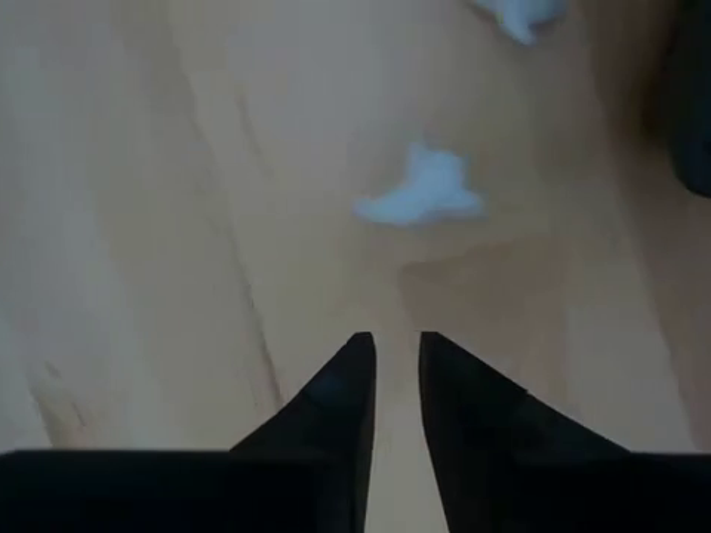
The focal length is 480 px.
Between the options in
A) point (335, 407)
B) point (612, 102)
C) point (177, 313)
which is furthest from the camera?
point (177, 313)

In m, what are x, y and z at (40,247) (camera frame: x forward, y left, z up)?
(0.156, 0.103, 0.006)

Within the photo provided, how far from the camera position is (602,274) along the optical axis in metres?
0.140

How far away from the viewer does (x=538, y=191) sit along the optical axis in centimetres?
13.7

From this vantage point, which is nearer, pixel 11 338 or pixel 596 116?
pixel 596 116

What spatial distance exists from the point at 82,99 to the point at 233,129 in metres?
0.048

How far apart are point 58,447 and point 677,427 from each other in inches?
8.10

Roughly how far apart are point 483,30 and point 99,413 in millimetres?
172

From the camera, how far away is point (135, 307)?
157mm

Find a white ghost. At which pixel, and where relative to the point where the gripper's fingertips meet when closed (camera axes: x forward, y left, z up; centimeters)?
(421, 190), offset (3.1, -1.0, 4.1)

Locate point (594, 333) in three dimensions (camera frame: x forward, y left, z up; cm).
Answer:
(14.3, -7.0, -2.0)

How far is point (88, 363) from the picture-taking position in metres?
0.163

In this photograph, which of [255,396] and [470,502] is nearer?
[470,502]

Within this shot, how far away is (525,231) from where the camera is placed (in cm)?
13.9

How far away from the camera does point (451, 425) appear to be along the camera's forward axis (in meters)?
0.082

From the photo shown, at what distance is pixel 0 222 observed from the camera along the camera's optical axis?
0.156 metres

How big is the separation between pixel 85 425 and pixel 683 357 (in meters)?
0.195

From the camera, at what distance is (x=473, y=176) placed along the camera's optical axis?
13.8cm
